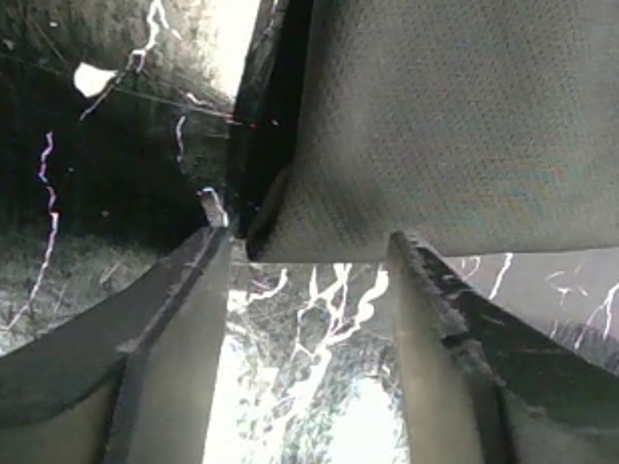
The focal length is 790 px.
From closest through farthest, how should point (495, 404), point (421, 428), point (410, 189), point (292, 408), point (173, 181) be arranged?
1. point (495, 404)
2. point (421, 428)
3. point (173, 181)
4. point (410, 189)
5. point (292, 408)

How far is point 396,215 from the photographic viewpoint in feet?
0.540

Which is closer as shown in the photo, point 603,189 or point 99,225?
point 99,225

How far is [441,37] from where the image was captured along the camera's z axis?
0.150m

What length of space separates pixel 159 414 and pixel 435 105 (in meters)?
0.086

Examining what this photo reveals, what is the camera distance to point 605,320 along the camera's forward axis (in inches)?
9.92

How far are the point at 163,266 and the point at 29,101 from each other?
0.109ft

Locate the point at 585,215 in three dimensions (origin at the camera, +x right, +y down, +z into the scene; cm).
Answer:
(6.9, -0.4, 19.6)

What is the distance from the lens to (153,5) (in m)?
0.124

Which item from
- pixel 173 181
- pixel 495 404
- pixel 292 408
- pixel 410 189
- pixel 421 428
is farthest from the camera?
pixel 292 408

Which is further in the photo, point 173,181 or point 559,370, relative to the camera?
point 173,181

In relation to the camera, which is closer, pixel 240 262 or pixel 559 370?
pixel 559 370

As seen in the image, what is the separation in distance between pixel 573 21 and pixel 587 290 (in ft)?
0.327

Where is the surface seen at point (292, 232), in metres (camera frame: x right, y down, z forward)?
(-0.003, 0.000, 0.151)

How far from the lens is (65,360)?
3.44 inches

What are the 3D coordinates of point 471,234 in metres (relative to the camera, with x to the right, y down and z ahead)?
(0.036, 0.000, 0.178)

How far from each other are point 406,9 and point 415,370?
66 millimetres

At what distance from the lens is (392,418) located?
0.216 metres

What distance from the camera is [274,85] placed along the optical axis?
14.4cm

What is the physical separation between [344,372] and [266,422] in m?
0.022

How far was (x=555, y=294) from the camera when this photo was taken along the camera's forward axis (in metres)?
0.229

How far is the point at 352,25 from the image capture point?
139mm

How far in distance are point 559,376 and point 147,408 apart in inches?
1.84
